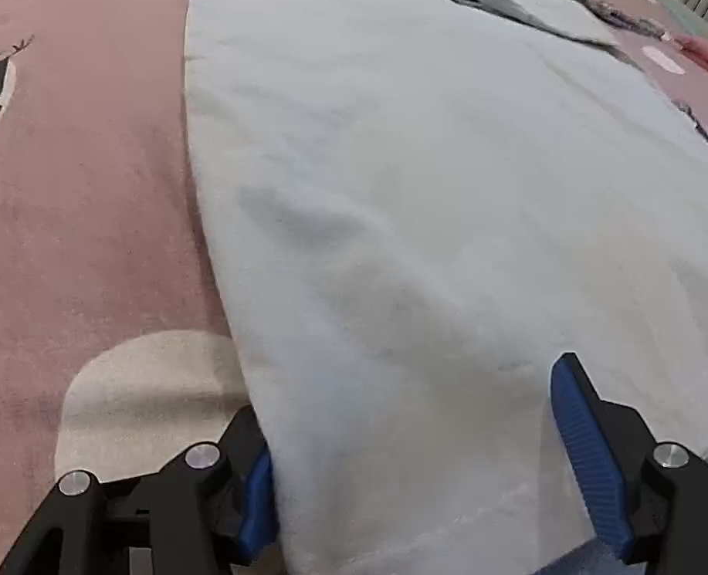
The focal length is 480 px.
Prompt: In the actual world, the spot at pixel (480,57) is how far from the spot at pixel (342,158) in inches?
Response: around 6.0 inches

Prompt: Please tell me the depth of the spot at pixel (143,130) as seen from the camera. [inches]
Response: around 6.1 inches

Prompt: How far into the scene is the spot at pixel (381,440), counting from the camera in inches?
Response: around 4.1 inches

